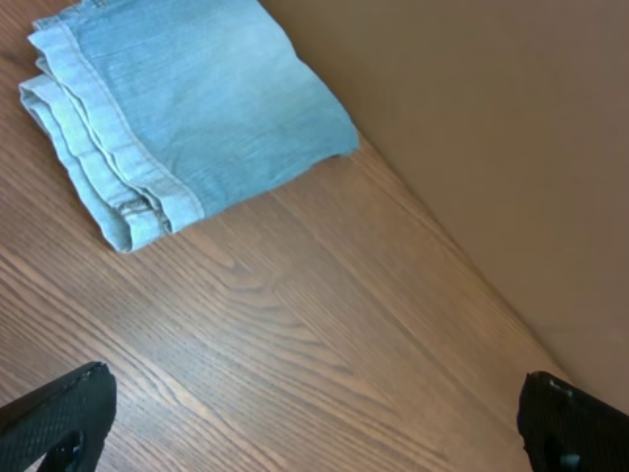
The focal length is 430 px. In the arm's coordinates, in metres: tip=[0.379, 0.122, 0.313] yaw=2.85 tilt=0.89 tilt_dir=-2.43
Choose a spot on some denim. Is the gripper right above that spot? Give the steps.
Denim: pixel (182, 110)
Spot straight below the gripper: (104, 356)
Error right in the image ≈ 0.035 m
Error up in the image ≈ 0.225 m
Image right, in the arm's axes = (cos(yaw), sin(yaw)) = (cos(2.85), sin(2.85)) = (-0.958, 0.287)
Image up, in the arm's axes = (-sin(yaw), cos(yaw)) = (-0.287, -0.958)
Move = error right * image right + error up * image up = 0.035 * (-0.958, 0.287) + 0.225 * (-0.287, -0.958) = (-0.098, -0.206) m
Goal = tip + move = (0.379, 0.122) + (-0.098, -0.206) = (0.281, -0.084) m
Distance to move = sqrt((-0.098)^2 + (-0.206)^2) = 0.228 m
Lined up (within 0.02 m)? 0.228 >= 0.02, so no
